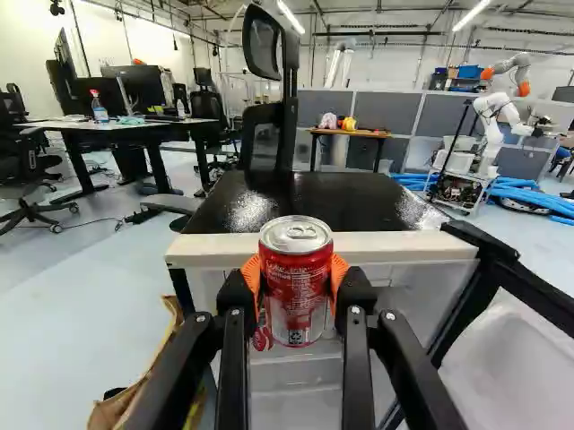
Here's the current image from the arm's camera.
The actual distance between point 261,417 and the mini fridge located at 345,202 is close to 0.71 meters.
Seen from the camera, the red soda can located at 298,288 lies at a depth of 0.15 meters.
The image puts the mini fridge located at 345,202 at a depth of 0.44 meters.
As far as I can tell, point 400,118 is 2.83 meters from the camera.
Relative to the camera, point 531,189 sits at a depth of 2.74 meters.
